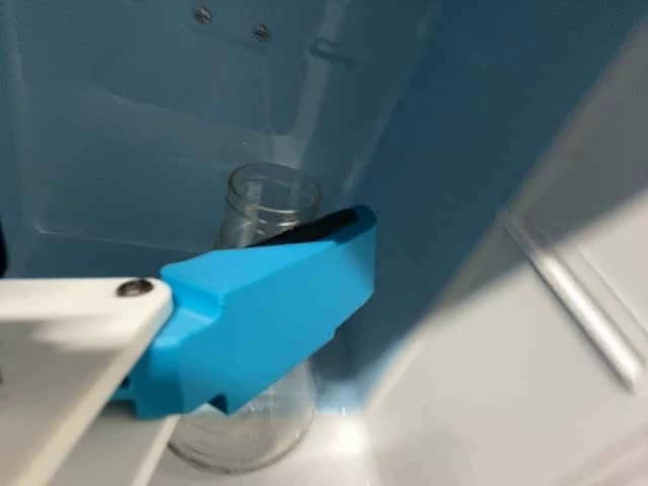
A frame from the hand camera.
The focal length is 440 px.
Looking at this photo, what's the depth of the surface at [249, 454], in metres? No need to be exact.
Somewhere near 0.23 metres.
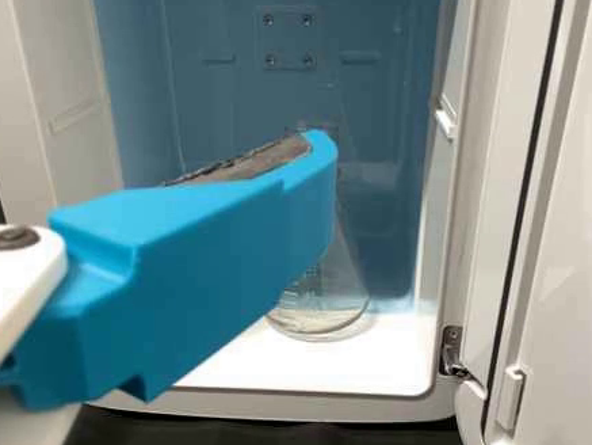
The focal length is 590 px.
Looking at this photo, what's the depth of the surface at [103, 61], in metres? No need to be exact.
Somewhere near 0.38 metres.
